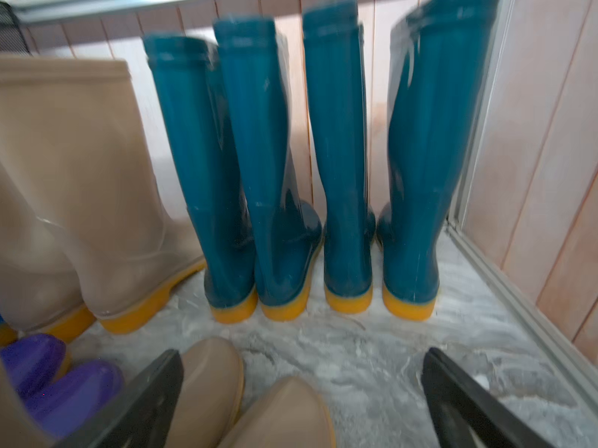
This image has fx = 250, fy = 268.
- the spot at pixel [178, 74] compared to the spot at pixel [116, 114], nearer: the spot at pixel [178, 74]
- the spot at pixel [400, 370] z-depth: 24.0 centimeters
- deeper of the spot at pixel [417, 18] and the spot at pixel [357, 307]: the spot at pixel [357, 307]
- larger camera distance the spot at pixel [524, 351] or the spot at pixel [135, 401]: the spot at pixel [524, 351]
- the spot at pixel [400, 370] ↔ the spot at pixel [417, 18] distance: 26.9 centimeters
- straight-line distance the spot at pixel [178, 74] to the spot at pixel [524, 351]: 37.8 centimeters
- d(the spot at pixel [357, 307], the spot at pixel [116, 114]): 33.0 centimeters
